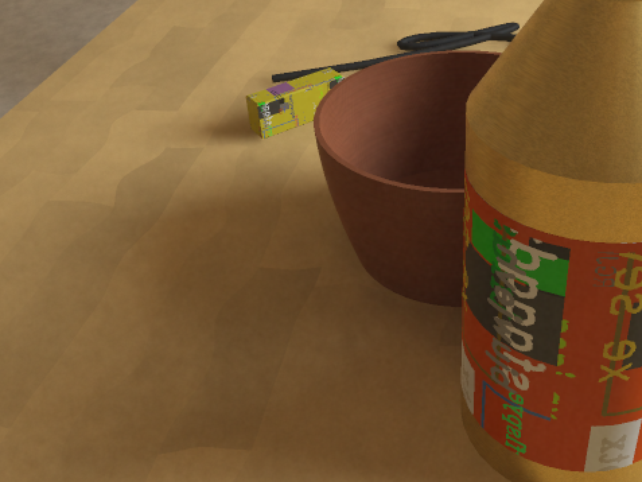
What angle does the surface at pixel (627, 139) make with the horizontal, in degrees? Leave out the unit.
57
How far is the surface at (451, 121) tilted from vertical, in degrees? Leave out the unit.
12
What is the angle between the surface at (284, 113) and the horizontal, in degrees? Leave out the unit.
90
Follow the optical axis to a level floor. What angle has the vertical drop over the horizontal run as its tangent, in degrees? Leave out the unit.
38
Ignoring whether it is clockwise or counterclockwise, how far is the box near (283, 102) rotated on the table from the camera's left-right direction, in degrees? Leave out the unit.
31
